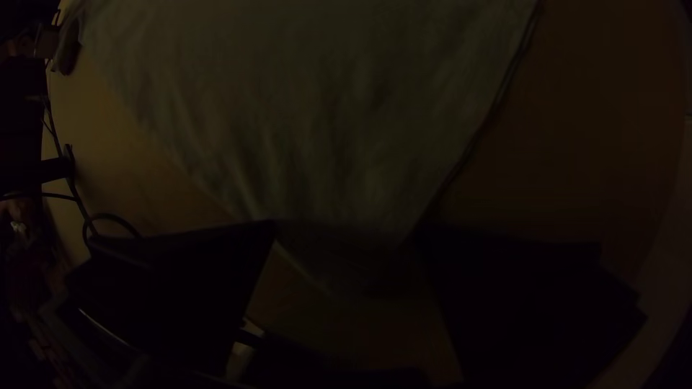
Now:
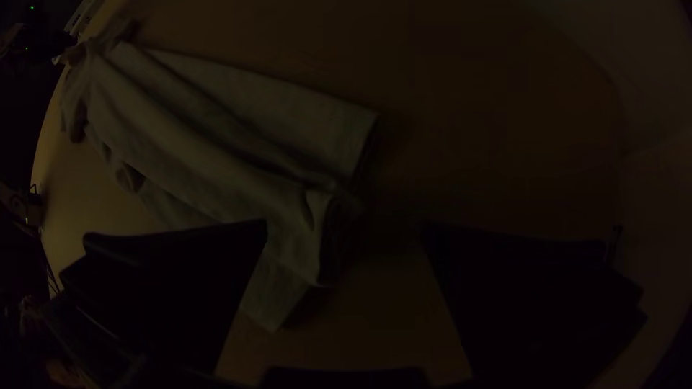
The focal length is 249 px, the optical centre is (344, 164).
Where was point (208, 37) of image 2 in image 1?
out of view
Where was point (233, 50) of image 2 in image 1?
out of view
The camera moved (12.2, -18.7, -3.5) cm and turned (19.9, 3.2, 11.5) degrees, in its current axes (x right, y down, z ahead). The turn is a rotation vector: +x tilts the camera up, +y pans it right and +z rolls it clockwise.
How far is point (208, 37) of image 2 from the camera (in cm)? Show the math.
Same point in image 1: out of view, so can't triangulate
Depth by eye ≈ 21.6 cm
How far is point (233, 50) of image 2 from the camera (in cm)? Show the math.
Same point in image 1: out of view, so can't triangulate
Depth by eye ≈ 20.7 cm
